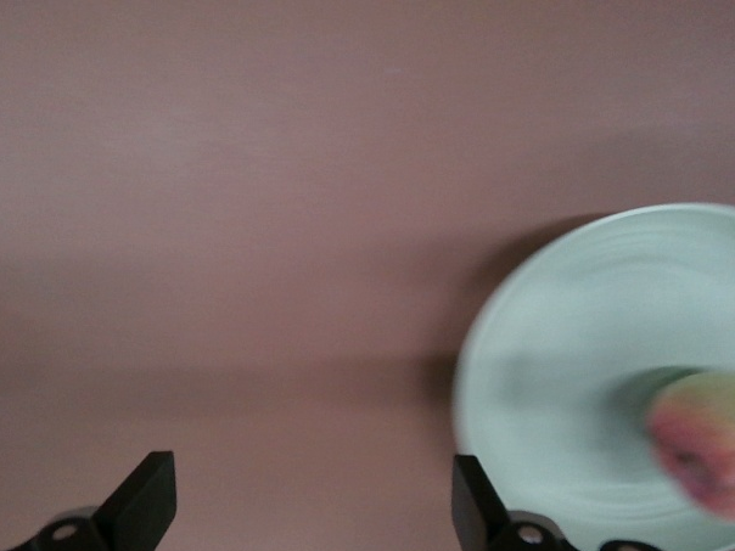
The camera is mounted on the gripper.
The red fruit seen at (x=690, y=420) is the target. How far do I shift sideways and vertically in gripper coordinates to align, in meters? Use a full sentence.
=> To center the red fruit seen at (x=690, y=420) on the tool axis, the gripper moves 0.199 m right and 0.020 m down.
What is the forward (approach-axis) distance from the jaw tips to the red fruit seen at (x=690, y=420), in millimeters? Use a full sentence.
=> To be level with the red fruit seen at (x=690, y=420), the gripper must still advance 88 mm.
